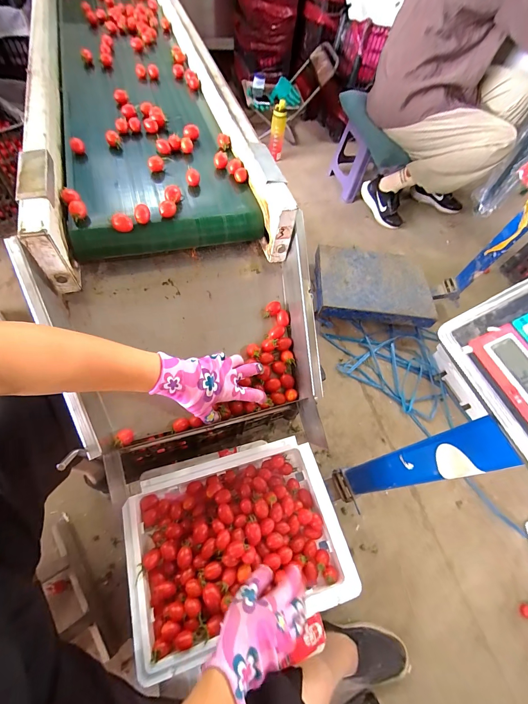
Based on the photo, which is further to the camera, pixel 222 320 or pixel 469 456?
pixel 222 320

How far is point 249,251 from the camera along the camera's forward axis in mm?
552

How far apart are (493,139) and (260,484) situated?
1.317 metres

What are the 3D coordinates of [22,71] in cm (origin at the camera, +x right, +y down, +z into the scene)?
(-92.2, -106.3, 110.4)

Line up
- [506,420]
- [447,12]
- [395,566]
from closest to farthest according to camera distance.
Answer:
[506,420]
[395,566]
[447,12]

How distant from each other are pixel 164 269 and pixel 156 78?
510 millimetres

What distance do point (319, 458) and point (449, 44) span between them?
135.2 cm

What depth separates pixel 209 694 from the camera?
0.298 meters

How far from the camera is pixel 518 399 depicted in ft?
0.884

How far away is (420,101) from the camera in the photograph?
1040mm

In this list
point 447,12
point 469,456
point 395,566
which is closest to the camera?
point 469,456

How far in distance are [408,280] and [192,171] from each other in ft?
2.837

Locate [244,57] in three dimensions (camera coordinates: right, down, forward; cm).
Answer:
(-10.8, -154.0, 156.8)

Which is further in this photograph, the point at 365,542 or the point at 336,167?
the point at 336,167

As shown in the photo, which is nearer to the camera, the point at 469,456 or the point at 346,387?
the point at 469,456

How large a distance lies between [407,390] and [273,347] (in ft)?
2.059

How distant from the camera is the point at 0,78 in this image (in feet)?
3.683

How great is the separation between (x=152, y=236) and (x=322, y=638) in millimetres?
700

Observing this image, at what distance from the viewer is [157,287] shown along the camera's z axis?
0.497 meters

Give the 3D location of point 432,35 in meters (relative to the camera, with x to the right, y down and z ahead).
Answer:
(0.519, -0.981, 0.951)

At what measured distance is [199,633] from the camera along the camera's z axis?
41.5cm

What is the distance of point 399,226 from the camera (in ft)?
4.310

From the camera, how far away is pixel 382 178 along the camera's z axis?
124.7 cm
